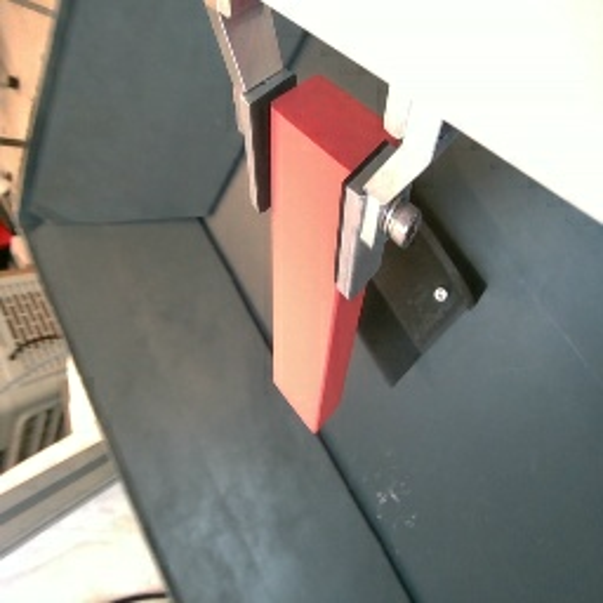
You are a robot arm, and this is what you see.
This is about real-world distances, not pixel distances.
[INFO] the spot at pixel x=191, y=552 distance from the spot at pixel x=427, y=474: 263 millimeters
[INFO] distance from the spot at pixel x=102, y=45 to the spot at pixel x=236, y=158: 168 millimeters
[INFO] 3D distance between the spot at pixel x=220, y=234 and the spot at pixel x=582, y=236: 391 millimeters
